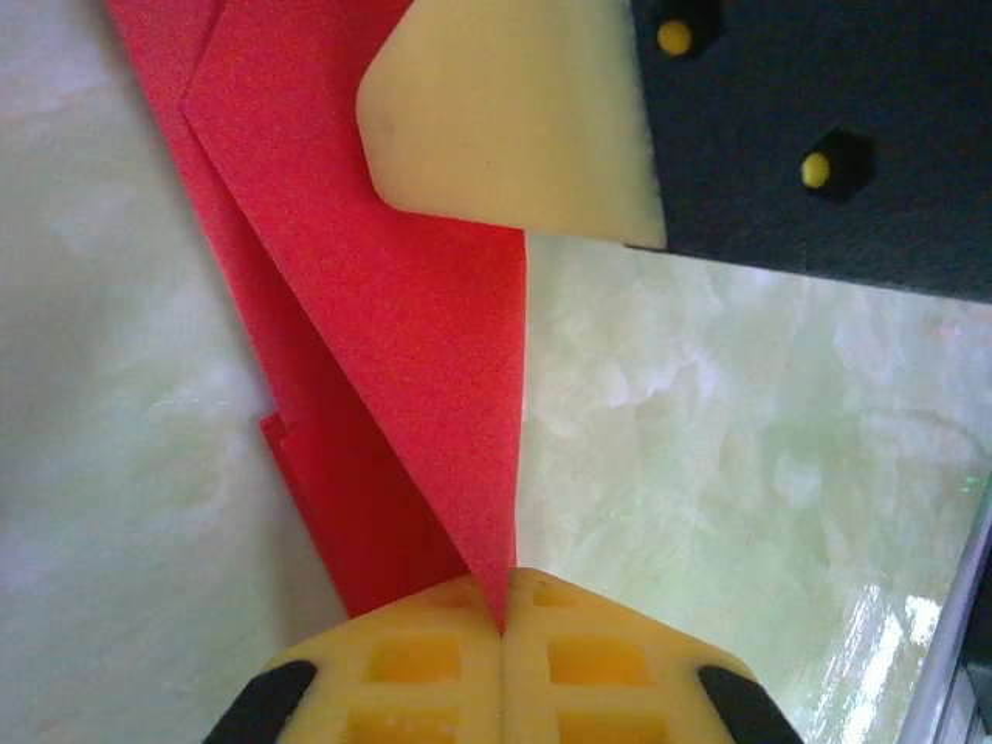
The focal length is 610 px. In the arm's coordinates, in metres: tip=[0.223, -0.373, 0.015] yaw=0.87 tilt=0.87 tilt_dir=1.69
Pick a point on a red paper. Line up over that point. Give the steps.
Red paper: at (389, 341)
Going straight down, the gripper lands at: (503, 561)
Offset right in the picture ≈ -0.022 m
Offset up in the picture ≈ 0.032 m
Picture right, in the arm's axes = (cos(yaw), sin(yaw)) = (cos(0.87), sin(0.87)) = (0.645, 0.764)
Picture up, in the arm's axes = (-sin(yaw), cos(yaw)) = (-0.764, 0.645)
Move = offset right * picture right + offset up * picture up = -0.022 * (0.645, 0.764) + 0.032 * (-0.764, 0.645) = (-0.039, 0.004) m
Goal = tip + move = (0.223, -0.373) + (-0.039, 0.004) = (0.184, -0.369) m
Length of the move = sqrt((-0.039)^2 + 0.004^2) = 0.039 m
Already lined up (within 0.02 m)? 0.039 >= 0.02, so no
